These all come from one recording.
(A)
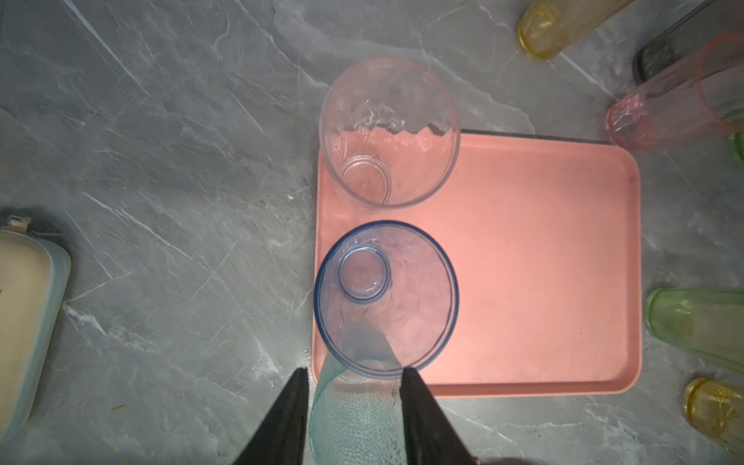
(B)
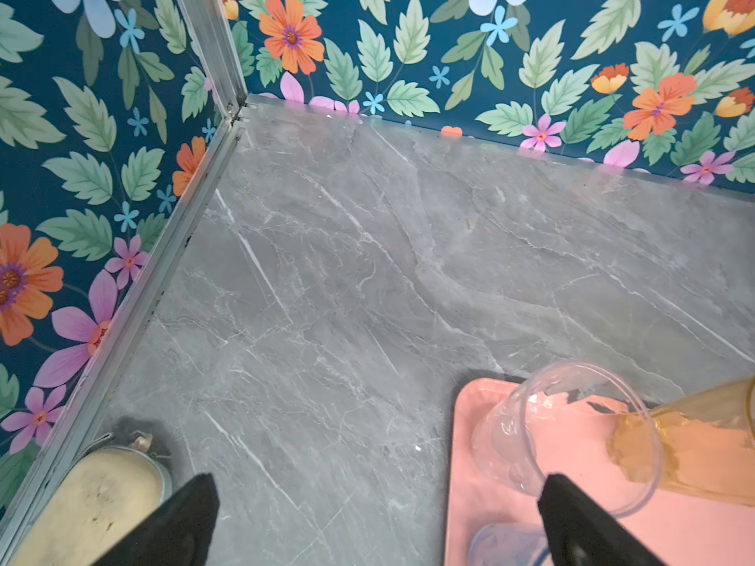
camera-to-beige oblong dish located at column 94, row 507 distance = 246 millimetres
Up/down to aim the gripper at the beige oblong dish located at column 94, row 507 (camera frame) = Down
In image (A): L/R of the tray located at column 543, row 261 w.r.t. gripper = Right
